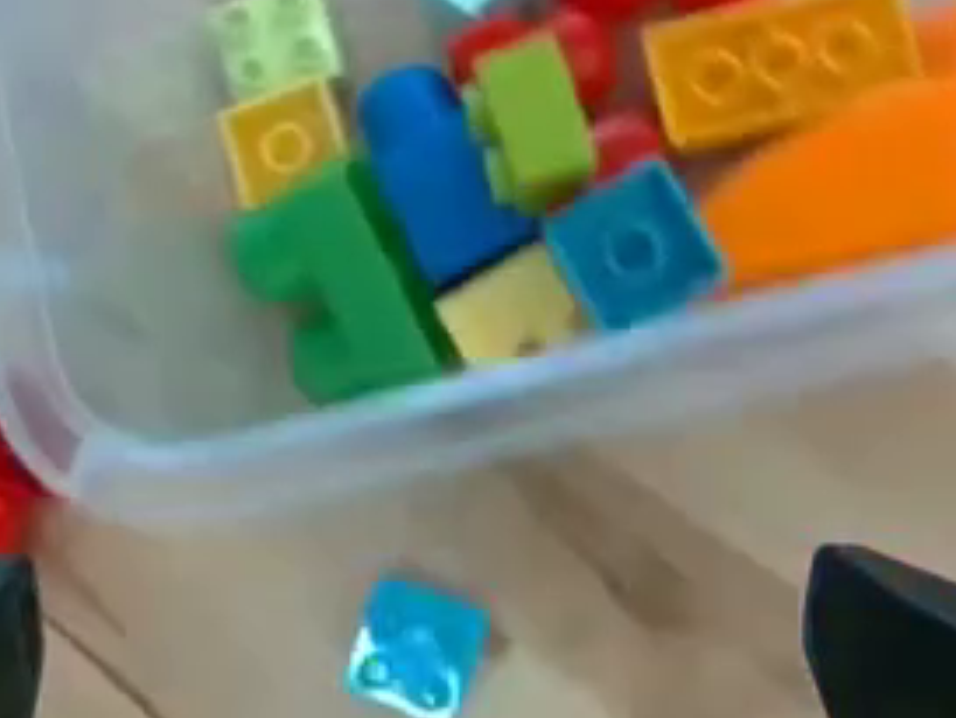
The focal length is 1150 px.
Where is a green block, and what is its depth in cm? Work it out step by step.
Position in the image: (527, 113)
Edges: (503, 49), (557, 202)
Size in pixels = sqrt((557 - 503)^2 + (202 - 49)^2) = 162 px
Actual size ≈ 3.7 cm
Distance from the camera = focal length * actual size / size in pixels = 1150 * 3.7 / 162 = 26.3 cm
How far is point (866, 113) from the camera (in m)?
0.280
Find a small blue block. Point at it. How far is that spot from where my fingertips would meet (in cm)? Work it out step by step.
Where the fingertips would meet: pixel (454, 622), depth ≈ 10.9 cm
Small blue block: pixel (642, 267), depth ≈ 26.9 cm
Forward = object depth - fingertip depth = 26.9 - 10.9 = 16.0 cm
Right of the fingertips ≈ 6.0 cm
Down from the fingertips ≈ -5.6 cm
Straight-line distance = sqrt(forward^2 + right^2 + down^2) = sqrt(16.0^2 + 6.0^2 + (-5.6)^2) = 18.0 cm
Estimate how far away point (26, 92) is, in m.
0.359
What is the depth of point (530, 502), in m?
0.322
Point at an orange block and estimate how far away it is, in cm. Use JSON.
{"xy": [947, 159], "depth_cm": 27.5}
